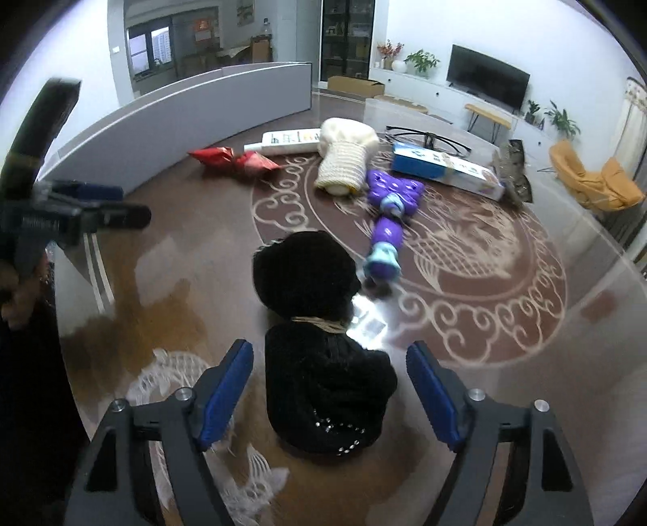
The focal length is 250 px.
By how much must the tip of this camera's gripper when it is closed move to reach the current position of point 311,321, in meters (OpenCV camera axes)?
(-0.009, -0.014, -0.011)

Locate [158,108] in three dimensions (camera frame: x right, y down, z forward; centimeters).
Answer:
(-19.9, -19.4, 19.1)

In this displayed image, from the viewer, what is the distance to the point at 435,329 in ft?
0.433

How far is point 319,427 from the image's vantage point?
0.086 meters

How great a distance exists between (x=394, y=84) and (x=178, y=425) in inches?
134.70

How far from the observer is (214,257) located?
165 millimetres

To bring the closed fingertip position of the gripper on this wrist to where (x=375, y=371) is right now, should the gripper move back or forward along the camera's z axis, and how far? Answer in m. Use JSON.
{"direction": "back", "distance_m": 0.036}

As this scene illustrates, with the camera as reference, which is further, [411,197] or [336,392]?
[411,197]

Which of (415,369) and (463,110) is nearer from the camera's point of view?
(415,369)

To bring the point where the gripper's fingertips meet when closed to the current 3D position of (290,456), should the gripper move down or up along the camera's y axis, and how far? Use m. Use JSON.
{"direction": "down", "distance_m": 0.048}

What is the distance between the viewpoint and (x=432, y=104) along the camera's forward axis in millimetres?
2227

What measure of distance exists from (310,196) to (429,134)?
212mm

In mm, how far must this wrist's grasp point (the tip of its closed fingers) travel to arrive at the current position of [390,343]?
32

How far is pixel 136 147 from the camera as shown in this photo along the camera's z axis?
0.655ft

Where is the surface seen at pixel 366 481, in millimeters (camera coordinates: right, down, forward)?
(18, 95, 85)

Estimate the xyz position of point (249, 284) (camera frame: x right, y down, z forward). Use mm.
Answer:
(-50, 6, 153)

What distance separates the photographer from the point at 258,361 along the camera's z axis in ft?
0.401

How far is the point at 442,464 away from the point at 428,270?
12.0 centimetres

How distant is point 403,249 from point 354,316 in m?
0.065

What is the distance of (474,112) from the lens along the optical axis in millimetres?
1835

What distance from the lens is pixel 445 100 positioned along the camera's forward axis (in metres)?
2.087

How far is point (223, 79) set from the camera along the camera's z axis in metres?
0.231

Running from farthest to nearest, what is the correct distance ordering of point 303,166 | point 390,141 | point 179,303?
point 390,141
point 303,166
point 179,303

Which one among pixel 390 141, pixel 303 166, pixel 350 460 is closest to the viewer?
pixel 350 460

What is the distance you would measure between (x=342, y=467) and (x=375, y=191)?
190 millimetres

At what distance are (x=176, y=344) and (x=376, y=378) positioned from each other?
4.50 inches

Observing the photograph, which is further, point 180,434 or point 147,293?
point 147,293
